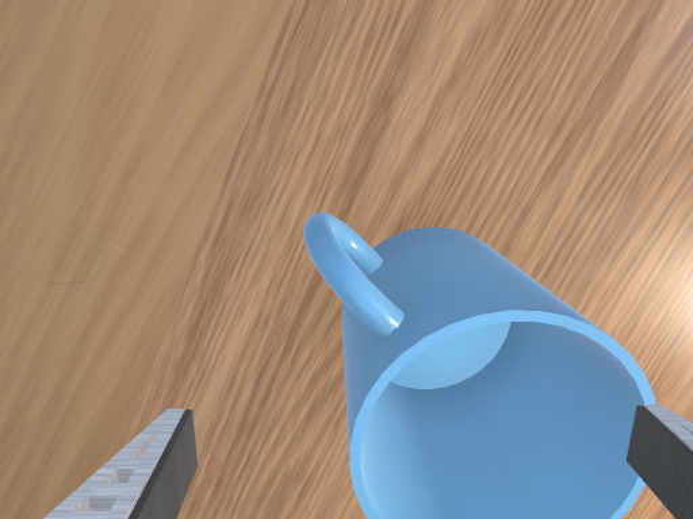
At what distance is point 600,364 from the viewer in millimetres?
150

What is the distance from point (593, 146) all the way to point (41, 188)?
24.8cm

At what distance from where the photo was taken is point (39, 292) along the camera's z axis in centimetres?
22.5

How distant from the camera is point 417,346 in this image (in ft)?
0.40

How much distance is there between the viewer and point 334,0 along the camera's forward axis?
196 mm

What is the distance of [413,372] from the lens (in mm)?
238

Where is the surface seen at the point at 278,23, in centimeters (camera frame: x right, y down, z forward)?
(-2.8, -9.8, 19.8)

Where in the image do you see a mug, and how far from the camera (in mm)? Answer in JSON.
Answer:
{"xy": [477, 387], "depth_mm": 230}

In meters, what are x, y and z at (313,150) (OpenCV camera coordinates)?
(-0.015, -0.048, 0.211)

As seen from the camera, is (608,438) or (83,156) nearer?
(608,438)

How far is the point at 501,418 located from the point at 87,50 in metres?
0.23

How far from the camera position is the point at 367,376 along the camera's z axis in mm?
133

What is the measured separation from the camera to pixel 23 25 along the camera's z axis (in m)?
0.20

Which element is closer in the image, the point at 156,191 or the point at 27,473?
the point at 156,191

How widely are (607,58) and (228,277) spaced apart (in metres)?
0.19

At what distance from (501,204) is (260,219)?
0.365 feet

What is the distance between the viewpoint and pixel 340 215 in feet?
0.72
